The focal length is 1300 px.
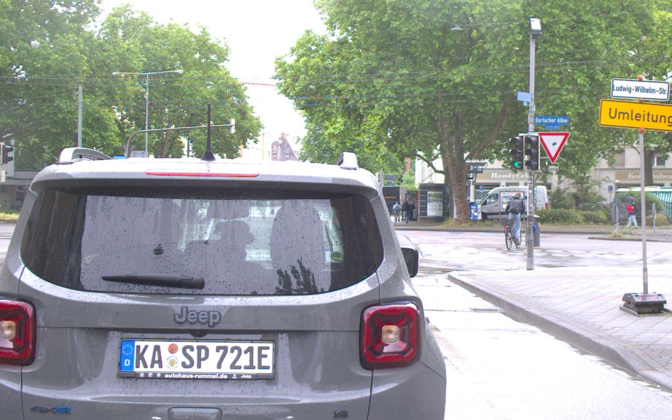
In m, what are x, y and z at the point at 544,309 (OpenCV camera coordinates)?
(2.83, 1.34, 17.64)

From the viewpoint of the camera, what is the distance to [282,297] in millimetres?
4389

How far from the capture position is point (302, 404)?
14.1ft

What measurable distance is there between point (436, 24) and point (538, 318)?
62.3 m

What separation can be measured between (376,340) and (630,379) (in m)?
7.68

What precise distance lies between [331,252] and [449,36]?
233ft

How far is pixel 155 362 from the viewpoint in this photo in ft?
14.3

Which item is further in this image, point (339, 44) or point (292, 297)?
point (339, 44)

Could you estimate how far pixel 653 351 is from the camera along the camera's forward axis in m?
12.7

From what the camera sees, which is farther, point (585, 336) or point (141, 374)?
point (585, 336)

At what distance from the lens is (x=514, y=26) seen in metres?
68.6

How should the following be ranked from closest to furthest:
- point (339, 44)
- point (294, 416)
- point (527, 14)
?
1. point (294, 416)
2. point (527, 14)
3. point (339, 44)

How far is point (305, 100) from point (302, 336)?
2864 inches

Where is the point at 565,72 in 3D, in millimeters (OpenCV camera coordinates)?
(12226, -7319, 69447)

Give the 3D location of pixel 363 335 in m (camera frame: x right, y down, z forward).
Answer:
(0.09, 0.42, 4.38)

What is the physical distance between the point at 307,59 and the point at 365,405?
7307cm

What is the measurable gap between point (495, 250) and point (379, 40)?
36042 millimetres

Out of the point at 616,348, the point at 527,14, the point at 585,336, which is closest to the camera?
the point at 616,348

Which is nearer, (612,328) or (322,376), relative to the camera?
(322,376)

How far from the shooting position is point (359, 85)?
237ft

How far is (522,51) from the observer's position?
7392 centimetres

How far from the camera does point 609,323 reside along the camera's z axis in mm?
15641

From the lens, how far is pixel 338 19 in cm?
7593
